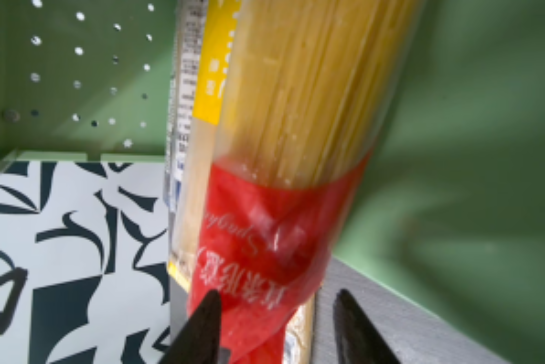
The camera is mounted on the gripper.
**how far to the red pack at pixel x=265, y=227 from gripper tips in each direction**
0.4 centimeters left, 2.7 centimeters up, 0.8 centimeters forward

